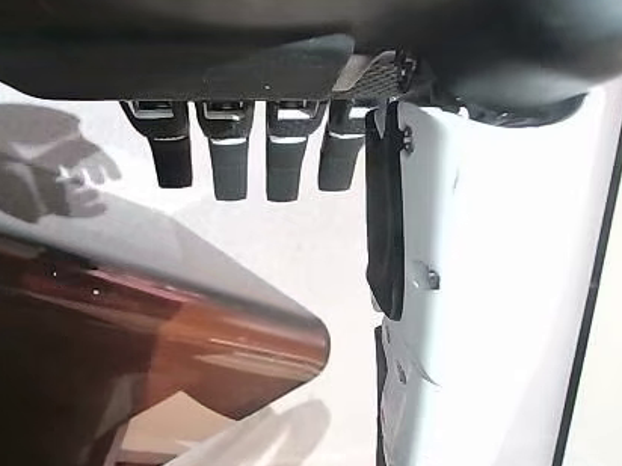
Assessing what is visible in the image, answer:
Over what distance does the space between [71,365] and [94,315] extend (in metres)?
0.04

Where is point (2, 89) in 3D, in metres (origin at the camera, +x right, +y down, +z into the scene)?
(-0.339, -0.158, 0.506)

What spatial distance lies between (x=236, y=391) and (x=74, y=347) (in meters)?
0.14

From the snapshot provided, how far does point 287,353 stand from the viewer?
1.196 ft

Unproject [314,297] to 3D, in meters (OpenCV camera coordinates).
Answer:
(0.005, 0.121, 0.913)

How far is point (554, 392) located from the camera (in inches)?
72.44

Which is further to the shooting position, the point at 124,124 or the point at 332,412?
the point at 332,412

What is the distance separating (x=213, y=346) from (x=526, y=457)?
1779 millimetres

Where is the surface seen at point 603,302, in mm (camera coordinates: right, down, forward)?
(1028, 247, 1847)

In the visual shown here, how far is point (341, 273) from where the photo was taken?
952 millimetres

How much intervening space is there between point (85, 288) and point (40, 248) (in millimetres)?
31

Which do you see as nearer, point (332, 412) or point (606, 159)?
point (332, 412)

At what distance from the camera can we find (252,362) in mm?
349

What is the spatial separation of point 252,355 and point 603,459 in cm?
185.3

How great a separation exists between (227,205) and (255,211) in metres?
0.06

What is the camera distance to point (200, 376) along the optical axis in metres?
0.33

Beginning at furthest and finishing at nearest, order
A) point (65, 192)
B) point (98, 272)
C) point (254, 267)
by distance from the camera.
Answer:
1. point (254, 267)
2. point (65, 192)
3. point (98, 272)

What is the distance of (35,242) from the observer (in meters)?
0.24

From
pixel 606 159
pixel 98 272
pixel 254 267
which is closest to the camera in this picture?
pixel 98 272

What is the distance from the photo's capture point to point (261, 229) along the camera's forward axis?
31.44 inches

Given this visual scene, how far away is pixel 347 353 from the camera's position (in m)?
1.00

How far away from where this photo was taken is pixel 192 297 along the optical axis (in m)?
0.30
